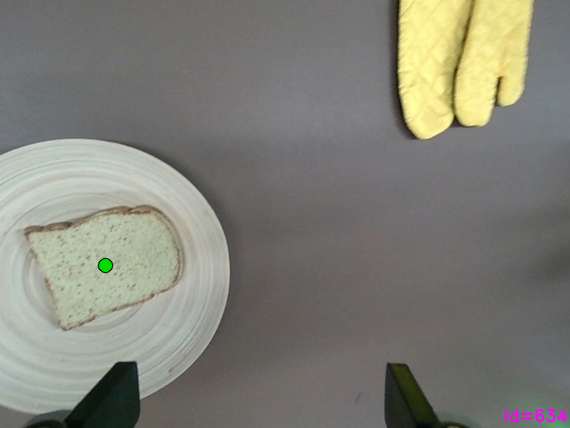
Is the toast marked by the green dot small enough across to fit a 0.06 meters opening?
Nope.
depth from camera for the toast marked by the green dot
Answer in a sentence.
Looking through the camera, the toast marked by the green dot is about 0.453 meters away.
